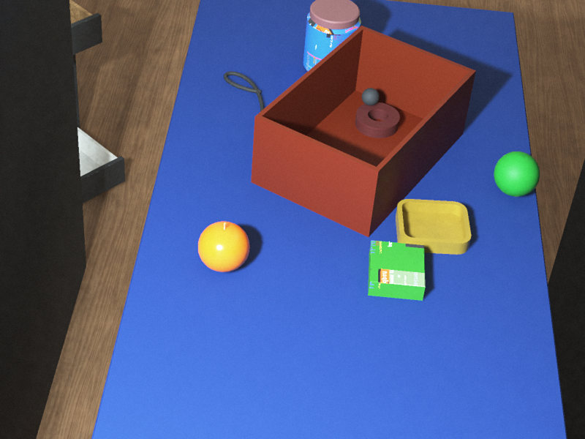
What's the depth to the tray at (433, 225) (cm)?
Answer: 171
Compared with the jar at (328, 28), is the box at (396, 270) closer to the camera?
Answer: yes
I want to know how far the spot at pixel (379, 278) is from the camera. In cm, please.
Answer: 159
What is the depth value of the spot at pixel (425, 108) (cm)?
Answer: 189
What distance is the spot at pixel (237, 230) from the camera at (cm)?
Answer: 159
Give me the range from the camera to the spot at pixel (402, 137). In cm, please.
Answer: 186
At what distance from the camera does the spot at pixel (328, 65) appear (cm)?
Answer: 181
